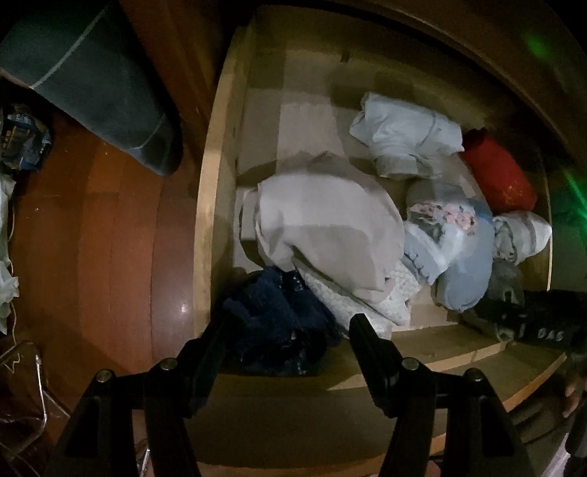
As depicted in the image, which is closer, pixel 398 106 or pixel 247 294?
pixel 247 294

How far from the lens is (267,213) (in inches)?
5.14

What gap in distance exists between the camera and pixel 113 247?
1.323 feet

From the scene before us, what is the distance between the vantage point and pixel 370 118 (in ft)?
0.54

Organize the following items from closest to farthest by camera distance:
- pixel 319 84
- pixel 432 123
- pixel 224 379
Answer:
pixel 224 379
pixel 432 123
pixel 319 84

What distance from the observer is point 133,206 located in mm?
412

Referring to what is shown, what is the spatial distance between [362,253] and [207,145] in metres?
0.10

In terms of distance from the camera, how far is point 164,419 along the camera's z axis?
0.04m

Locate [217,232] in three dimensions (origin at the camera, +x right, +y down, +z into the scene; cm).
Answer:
(-4.0, -0.4, 12.0)

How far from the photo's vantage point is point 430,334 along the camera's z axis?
180 mm

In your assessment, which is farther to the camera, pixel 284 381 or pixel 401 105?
pixel 401 105

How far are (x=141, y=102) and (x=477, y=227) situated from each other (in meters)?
0.28

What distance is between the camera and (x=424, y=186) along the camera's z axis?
178 millimetres

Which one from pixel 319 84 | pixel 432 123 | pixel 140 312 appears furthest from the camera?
pixel 140 312

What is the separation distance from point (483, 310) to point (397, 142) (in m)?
0.17

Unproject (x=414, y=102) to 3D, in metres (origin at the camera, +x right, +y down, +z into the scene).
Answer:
(0.133, -0.152, 0.206)

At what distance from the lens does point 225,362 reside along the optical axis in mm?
115

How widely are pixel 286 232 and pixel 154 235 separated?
1.308 ft

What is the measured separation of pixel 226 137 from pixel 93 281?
1.712 feet

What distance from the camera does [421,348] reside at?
15.4cm

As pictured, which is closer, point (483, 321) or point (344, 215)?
point (344, 215)

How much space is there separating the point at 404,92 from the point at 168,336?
0.57m

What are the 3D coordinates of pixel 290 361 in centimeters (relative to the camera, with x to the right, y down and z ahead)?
(-0.1, 6.1, 10.7)
